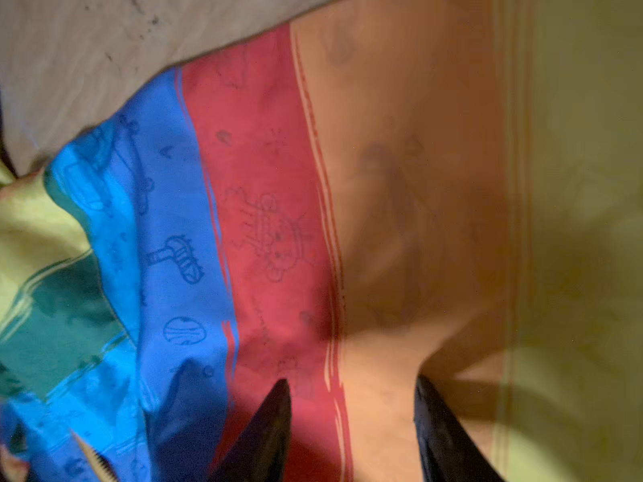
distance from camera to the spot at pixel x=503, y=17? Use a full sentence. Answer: The spot at pixel x=503, y=17 is at a depth of 2.3 inches.
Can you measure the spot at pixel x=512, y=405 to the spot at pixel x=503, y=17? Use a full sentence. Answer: distance from the spot at pixel x=512, y=405 to the spot at pixel x=503, y=17 is roughly 3.8 inches
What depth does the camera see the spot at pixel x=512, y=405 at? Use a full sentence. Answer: Measured from the camera, the spot at pixel x=512, y=405 is 3.0 inches away.
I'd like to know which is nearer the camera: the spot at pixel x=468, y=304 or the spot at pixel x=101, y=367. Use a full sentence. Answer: Between the spot at pixel x=468, y=304 and the spot at pixel x=101, y=367, the one closer to the camera is the spot at pixel x=468, y=304.
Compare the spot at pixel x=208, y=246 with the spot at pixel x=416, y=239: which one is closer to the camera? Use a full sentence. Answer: Comparing how far the spot at pixel x=208, y=246 and the spot at pixel x=416, y=239 are from the camera, the nearer is the spot at pixel x=416, y=239.
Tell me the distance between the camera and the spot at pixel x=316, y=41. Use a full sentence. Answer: Along the camera's viewing axis, the spot at pixel x=316, y=41 is 3.3 inches out.
